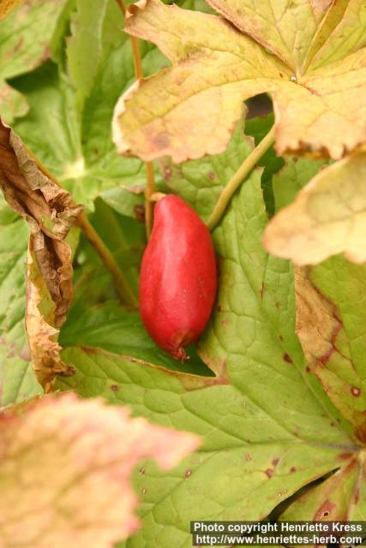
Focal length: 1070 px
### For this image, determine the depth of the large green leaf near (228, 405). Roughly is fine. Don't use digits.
Thirty-six centimetres

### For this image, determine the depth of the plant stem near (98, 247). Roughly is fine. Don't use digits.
Thirty-nine centimetres

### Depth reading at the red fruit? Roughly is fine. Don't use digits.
Thirty-six centimetres

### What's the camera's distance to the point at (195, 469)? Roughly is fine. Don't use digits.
Thirty-five centimetres

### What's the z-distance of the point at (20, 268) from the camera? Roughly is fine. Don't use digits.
Thirty-nine centimetres

